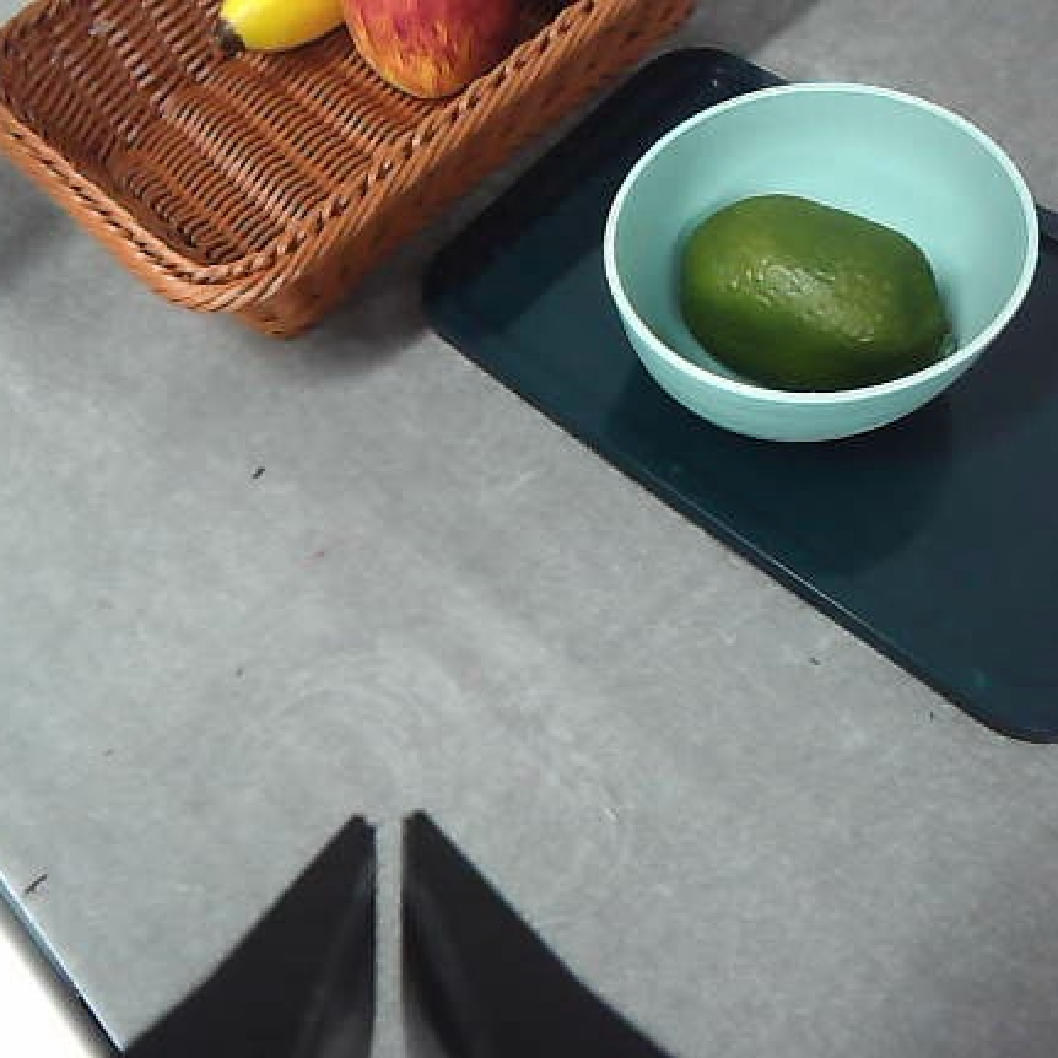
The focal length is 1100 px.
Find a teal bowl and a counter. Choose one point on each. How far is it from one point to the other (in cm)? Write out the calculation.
Teal bowl: pixel (826, 406), depth ≈ 30.4 cm
Counter: pixel (386, 666), depth ≈ 35.7 cm
Gap across the image ≈ 14.2 cm
Depth gap = 35.7 - 30.4 = 5.3 cm
Straight-line distance = √(gap across the image² + depth gap²) = √(14.2² + 5.3²) = 15.2 cm
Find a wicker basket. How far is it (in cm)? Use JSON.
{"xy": [241, 182], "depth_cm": 45.1}
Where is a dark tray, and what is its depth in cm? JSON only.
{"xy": [1027, 614], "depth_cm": 32.0}
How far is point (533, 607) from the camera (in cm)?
35.6
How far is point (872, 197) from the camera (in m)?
0.35
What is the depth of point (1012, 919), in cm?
29.1
